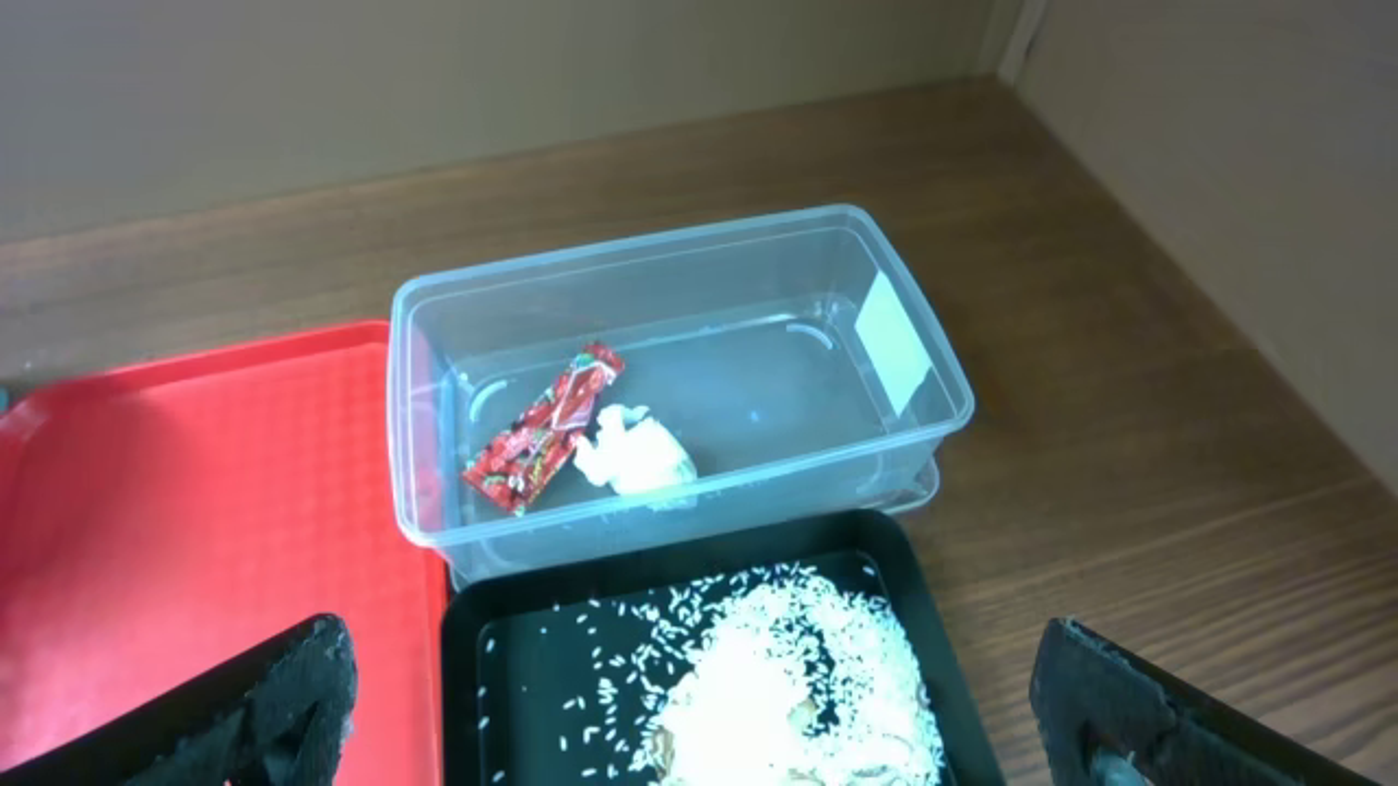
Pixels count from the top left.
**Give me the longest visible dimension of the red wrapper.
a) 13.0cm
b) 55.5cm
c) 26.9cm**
a)

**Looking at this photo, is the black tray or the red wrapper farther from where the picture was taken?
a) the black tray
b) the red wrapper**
b)

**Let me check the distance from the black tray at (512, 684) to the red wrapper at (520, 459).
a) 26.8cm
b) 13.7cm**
b)

